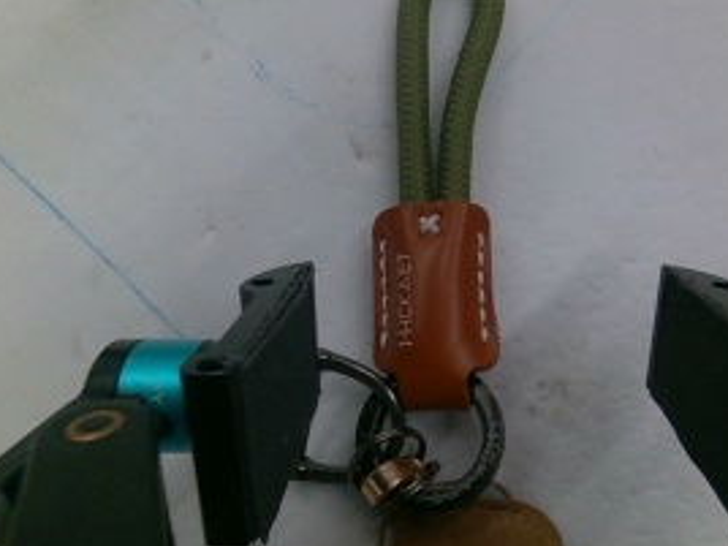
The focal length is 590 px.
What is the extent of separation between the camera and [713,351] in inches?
3.02

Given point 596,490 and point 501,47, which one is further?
point 501,47

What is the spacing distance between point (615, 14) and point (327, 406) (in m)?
0.113

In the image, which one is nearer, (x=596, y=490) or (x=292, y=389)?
(x=292, y=389)

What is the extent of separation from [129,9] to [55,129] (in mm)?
33

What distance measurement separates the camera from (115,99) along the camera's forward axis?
141 millimetres

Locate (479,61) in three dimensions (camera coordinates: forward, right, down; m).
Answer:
(0.131, 0.026, -0.048)

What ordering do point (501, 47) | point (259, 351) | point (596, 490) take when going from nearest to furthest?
point (259, 351), point (596, 490), point (501, 47)

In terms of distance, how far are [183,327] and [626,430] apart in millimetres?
95

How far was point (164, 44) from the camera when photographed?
0.143m

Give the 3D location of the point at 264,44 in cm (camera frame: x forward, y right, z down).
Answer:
(14.1, -2.3, -5.3)

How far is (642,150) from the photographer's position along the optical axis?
12.8cm

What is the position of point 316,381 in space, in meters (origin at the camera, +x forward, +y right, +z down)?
(0.115, -0.009, 0.021)

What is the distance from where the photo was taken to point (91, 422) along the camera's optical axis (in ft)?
0.224

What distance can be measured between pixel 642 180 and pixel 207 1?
110 mm

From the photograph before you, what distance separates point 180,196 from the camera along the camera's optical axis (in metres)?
0.135

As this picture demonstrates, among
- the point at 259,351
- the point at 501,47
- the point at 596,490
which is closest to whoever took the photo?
the point at 259,351

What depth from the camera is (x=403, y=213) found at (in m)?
0.116

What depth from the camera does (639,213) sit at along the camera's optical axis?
0.126 m

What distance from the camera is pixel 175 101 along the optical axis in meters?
0.140

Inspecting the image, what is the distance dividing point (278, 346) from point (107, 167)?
80 millimetres

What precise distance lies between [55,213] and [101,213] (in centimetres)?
1.0

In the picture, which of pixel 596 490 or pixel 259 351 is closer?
pixel 259 351
